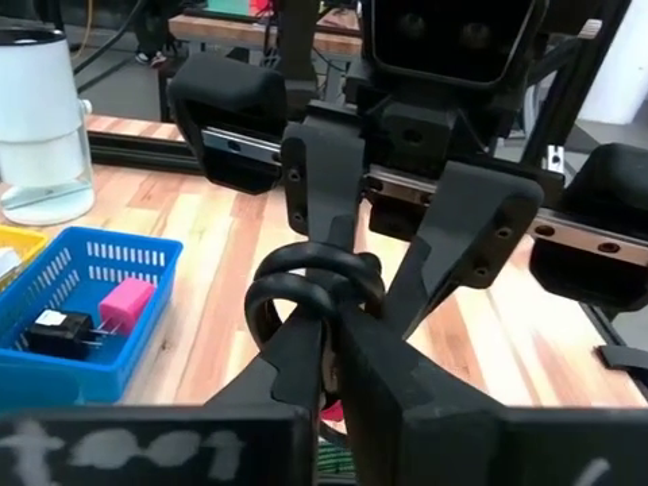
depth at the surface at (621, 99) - 4.110 meters
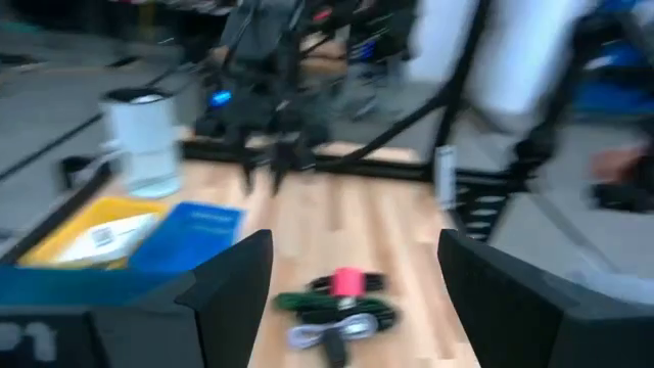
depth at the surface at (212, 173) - 0.761 meters
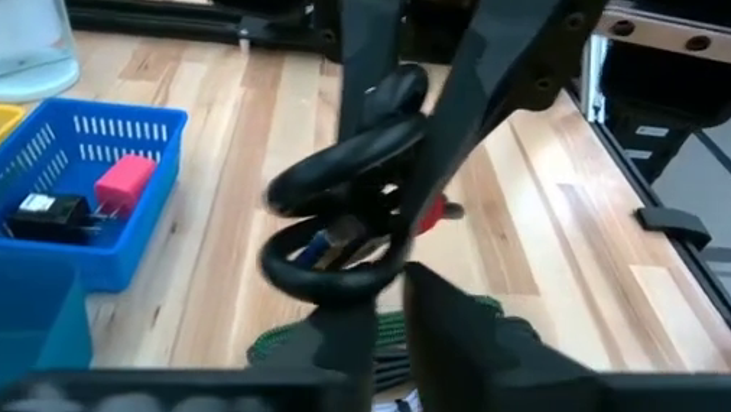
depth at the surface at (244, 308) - 0.313 meters
